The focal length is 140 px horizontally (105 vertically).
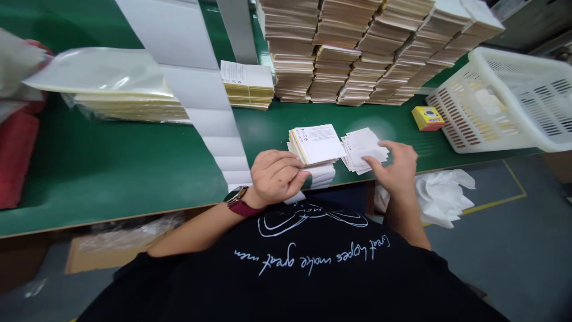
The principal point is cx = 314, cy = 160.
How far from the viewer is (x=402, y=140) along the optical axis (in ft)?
1.31

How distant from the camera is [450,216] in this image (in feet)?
1.85

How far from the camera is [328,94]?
365 mm

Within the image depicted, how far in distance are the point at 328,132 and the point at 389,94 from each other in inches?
10.87

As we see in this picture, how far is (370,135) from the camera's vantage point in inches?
14.57

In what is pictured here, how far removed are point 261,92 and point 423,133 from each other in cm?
48.2

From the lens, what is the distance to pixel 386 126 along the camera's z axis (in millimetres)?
409

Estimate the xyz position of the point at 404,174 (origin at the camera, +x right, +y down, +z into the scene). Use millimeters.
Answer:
(159, 32, 247)

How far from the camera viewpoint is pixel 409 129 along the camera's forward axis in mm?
429

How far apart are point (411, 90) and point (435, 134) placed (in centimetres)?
20.0

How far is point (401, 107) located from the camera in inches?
18.13

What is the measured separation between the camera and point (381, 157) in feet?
1.09

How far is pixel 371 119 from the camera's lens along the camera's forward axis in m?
0.41

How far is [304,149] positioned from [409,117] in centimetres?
41.6

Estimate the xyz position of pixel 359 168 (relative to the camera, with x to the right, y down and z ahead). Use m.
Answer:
(0.106, 0.023, 0.329)

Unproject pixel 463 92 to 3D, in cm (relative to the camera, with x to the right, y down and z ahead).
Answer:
(40.0, -24.1, 37.5)
